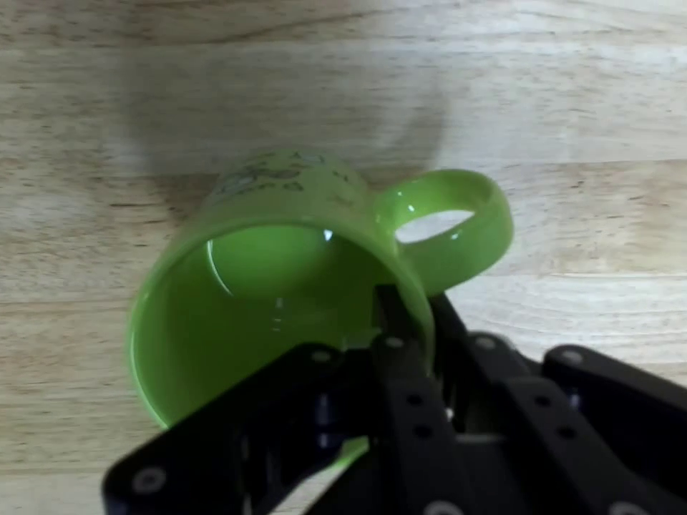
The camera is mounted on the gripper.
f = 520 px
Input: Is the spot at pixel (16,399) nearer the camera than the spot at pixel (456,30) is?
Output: No
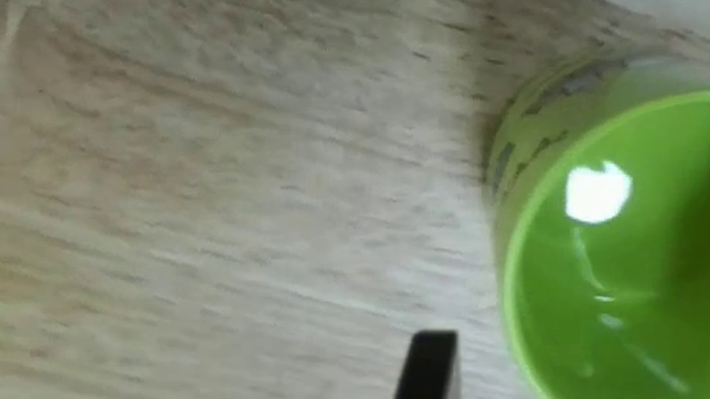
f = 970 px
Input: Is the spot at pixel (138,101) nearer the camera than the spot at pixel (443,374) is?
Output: No
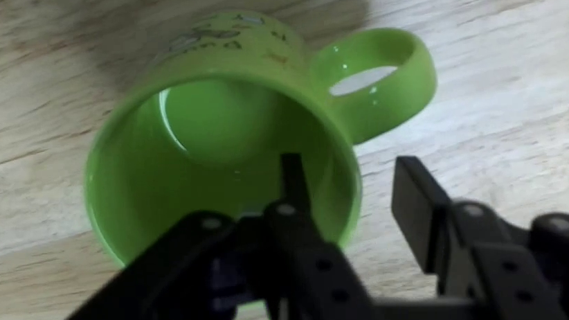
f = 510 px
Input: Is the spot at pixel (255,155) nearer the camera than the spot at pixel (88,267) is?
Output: Yes
